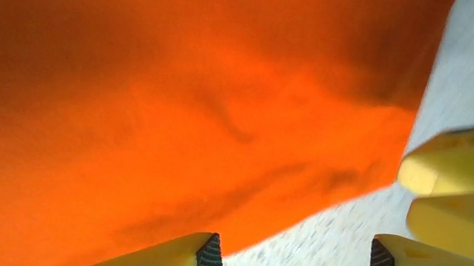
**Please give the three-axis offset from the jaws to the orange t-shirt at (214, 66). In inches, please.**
Left: 1.3 inches, then up: 1.0 inches, then forward: 3.0 inches.

